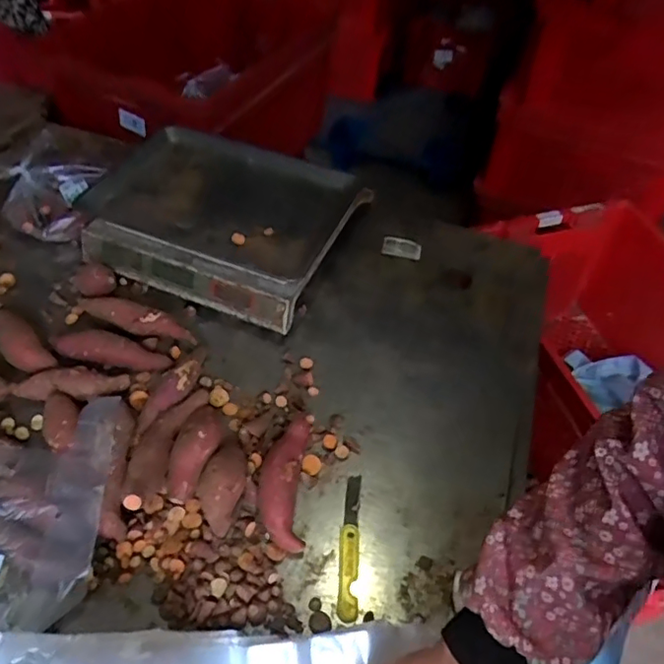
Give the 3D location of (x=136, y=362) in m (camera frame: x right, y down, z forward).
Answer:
(-0.236, 0.036, 0.677)

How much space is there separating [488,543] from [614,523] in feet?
0.310

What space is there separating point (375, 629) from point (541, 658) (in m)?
0.154

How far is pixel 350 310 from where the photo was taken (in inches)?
30.82

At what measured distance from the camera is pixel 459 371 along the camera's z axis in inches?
28.78

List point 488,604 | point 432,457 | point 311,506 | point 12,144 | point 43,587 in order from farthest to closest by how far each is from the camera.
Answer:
1. point 12,144
2. point 432,457
3. point 311,506
4. point 43,587
5. point 488,604

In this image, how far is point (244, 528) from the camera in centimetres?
57.0

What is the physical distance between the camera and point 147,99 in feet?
3.229

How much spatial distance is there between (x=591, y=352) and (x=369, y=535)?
100.6cm

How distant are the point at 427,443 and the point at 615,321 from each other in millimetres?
955

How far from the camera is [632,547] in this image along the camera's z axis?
36.3 cm

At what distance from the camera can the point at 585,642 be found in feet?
1.256

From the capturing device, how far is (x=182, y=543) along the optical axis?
1.835ft

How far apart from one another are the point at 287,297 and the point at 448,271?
0.280 metres

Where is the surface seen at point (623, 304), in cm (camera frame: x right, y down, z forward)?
(71.1, -6.6, 136.9)

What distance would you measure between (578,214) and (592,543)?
3.290 feet

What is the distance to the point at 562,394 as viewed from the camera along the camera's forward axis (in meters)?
0.984

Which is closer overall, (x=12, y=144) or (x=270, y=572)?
(x=270, y=572)

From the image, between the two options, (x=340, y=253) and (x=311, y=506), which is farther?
(x=340, y=253)

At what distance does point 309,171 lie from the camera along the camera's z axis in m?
0.818

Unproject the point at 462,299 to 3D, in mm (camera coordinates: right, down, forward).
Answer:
(189, -46, 811)

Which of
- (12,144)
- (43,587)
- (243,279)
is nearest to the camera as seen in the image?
(43,587)

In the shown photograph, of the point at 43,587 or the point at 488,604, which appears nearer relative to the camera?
the point at 488,604
